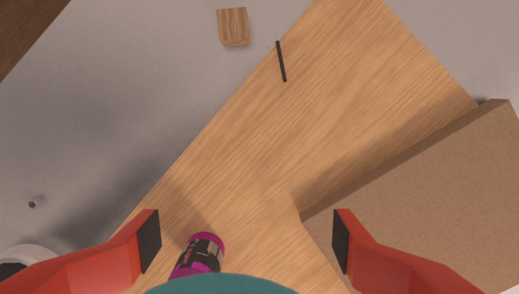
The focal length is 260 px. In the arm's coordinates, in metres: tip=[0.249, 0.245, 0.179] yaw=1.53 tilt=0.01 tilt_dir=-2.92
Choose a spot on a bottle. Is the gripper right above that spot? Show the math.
Bottle: at (199, 256)
Going straight down, the gripper lands at: (255, 157)
Offset right in the picture ≈ -0.054 m
Offset up in the picture ≈ -0.086 m
Picture right, in the arm's axes = (cos(yaw), sin(yaw)) = (cos(1.53), sin(1.53)) = (0.041, 0.999)
Picture up, in the arm's axes = (-sin(yaw), cos(yaw)) = (-0.999, 0.041)
Move = offset right * picture right + offset up * picture up = -0.054 * (0.041, 0.999) + (-0.086) * (-0.999, 0.041) = (0.084, -0.057) m
New position = tip + move = (0.249, 0.245) + (0.084, -0.057) = (0.333, 0.188) m
Distance to move = sqrt(0.084^2 + (-0.057)^2) = 0.102 m
Lined up (within 0.02 m)? 0.102 >= 0.02, so no
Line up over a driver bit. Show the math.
Driver bit: at (281, 61)
Going straight down, the gripper lands at: (255, 157)
Offset right in the picture ≈ 0.026 m
Offset up in the picture ≈ 0.096 m
Picture right, in the arm's axes = (cos(yaw), sin(yaw)) = (cos(1.53), sin(1.53)) = (0.041, 0.999)
Picture up, in the arm's axes = (-sin(yaw), cos(yaw)) = (-0.999, 0.041)
Move = offset right * picture right + offset up * picture up = 0.026 * (0.041, 0.999) + 0.096 * (-0.999, 0.041) = (-0.095, 0.030) m
New position = tip + move = (0.249, 0.245) + (-0.095, 0.030) = (0.154, 0.275) m
Distance to move = sqrt((-0.095)^2 + 0.030^2) = 0.100 m
Lined up to begin with (within 0.02 m)? 0.100 >= 0.02, so no
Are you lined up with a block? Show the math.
Block: at (233, 26)
Going straight down, the gripper lands at: (255, 157)
Offset right in the picture ≈ -0.016 m
Offset up in the picture ≈ 0.122 m
Picture right, in the arm's axes = (cos(yaw), sin(yaw)) = (cos(1.53), sin(1.53)) = (0.041, 0.999)
Picture up, in the arm's axes = (-sin(yaw), cos(yaw)) = (-0.999, 0.041)
Move = offset right * picture right + offset up * picture up = -0.016 * (0.041, 0.999) + 0.122 * (-0.999, 0.041) = (-0.123, -0.011) m
New position = tip + move = (0.249, 0.245) + (-0.123, -0.011) = (0.126, 0.234) m
Distance to move = sqrt((-0.123)^2 + (-0.011)^2) = 0.123 m
Lined up (within 0.02 m)? 0.123 >= 0.02, so no
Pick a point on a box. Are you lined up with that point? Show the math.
Box: at (442, 199)
Going straight down, the gripper lands at: (255, 157)
Offset right in the picture ≈ 0.186 m
Offset up in the picture ≈ -0.038 m
Picture right, in the arm's axes = (cos(yaw), sin(yaw)) = (cos(1.53), sin(1.53)) = (0.041, 0.999)
Picture up, in the arm's axes = (-sin(yaw), cos(yaw)) = (-0.999, 0.041)
Move = offset right * picture right + offset up * picture up = 0.186 * (0.041, 0.999) + (-0.038) * (-0.999, 0.041) = (0.046, 0.184) m
New position = tip + move = (0.249, 0.245) + (0.046, 0.184) = (0.295, 0.429) m
Distance to move = sqrt(0.046^2 + 0.184^2) = 0.190 m
Lined up (within 0.02 m)? 0.190 >= 0.02, so no
